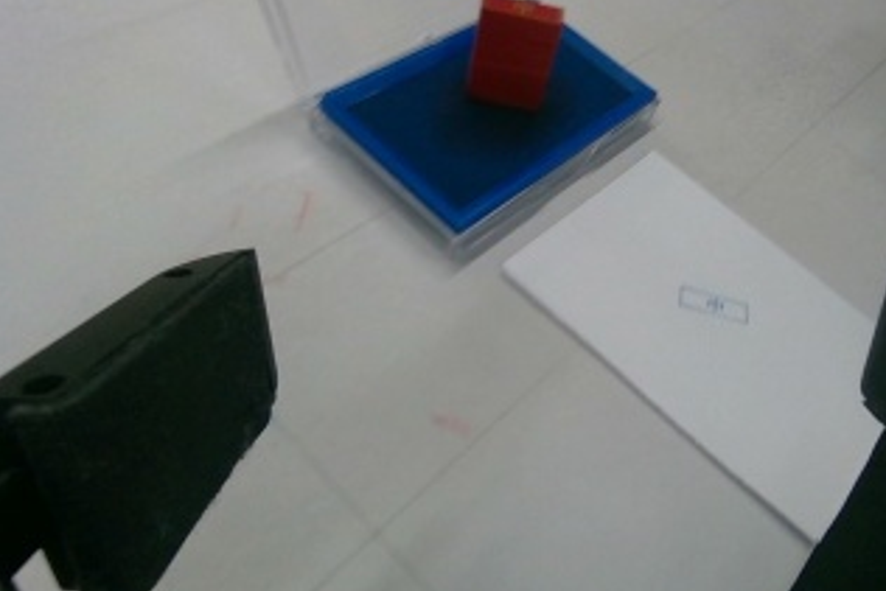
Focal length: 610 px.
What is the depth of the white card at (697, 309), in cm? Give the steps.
True size ≈ 14.9 cm
Opposite edges: (578, 208), (866, 453)
Size in pixels = √((866 - 578)² + (453 - 208)²) = 378 px
Depth = focal length · true size / size in pixels = 610 · 14.9 / 378 = 24.0 cm
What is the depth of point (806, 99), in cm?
33.9
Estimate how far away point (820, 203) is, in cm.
29.8
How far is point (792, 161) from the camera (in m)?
0.309
